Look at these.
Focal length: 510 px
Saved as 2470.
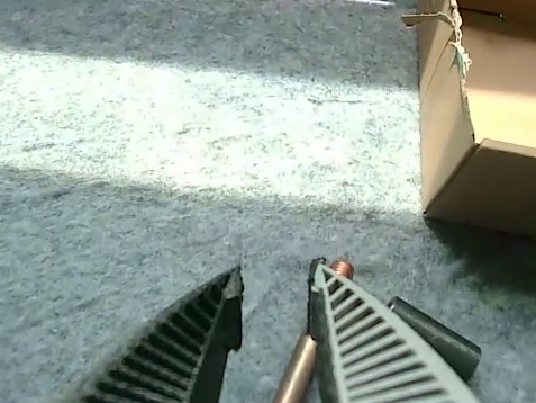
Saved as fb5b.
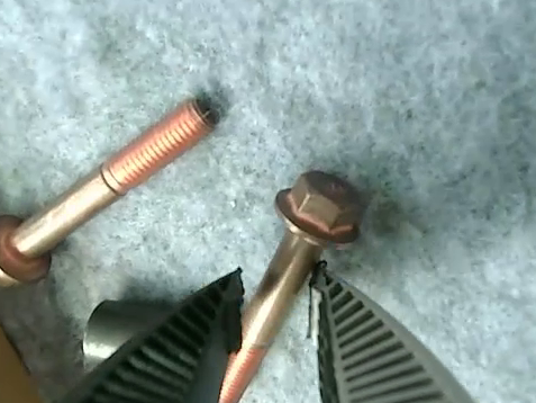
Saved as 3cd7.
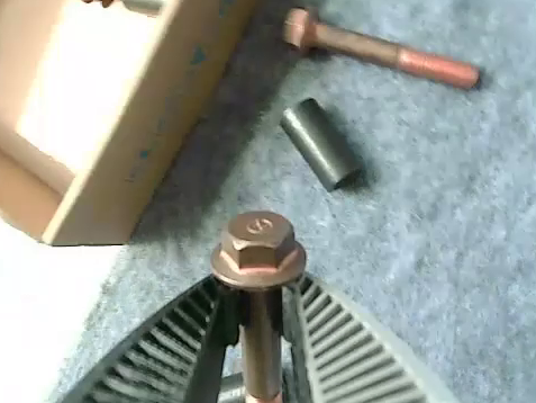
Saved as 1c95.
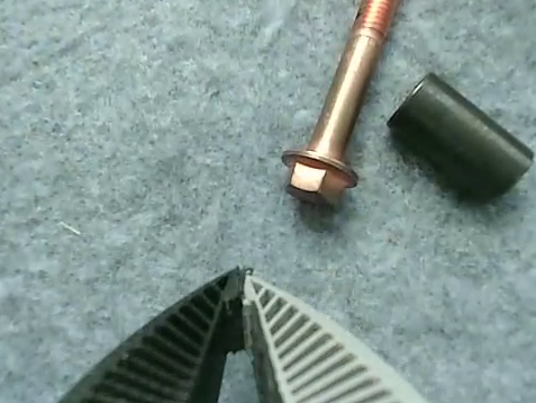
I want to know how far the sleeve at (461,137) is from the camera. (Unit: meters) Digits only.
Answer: 0.127
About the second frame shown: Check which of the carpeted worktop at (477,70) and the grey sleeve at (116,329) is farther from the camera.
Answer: grey sleeve
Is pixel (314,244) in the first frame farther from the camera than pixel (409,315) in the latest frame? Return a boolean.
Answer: true
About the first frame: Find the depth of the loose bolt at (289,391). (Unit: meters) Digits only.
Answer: 0.165
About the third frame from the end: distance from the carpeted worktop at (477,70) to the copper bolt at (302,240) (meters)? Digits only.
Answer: 0.052
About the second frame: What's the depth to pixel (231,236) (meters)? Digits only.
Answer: 0.133
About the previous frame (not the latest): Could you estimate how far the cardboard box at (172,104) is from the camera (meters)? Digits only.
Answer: 0.208
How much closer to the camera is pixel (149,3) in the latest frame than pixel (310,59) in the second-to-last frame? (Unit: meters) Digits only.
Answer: 0.068
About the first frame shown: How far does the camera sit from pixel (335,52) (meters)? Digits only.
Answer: 0.271
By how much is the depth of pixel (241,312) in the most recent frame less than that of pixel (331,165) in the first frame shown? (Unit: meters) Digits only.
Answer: 0.110
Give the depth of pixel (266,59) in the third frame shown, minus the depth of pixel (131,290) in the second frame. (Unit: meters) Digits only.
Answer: 0.075
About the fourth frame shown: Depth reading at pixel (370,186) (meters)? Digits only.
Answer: 0.141
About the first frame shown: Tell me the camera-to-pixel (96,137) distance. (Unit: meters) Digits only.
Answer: 0.225
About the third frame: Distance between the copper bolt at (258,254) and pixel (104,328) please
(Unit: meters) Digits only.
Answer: 0.154
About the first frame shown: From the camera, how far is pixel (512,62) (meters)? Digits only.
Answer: 0.278
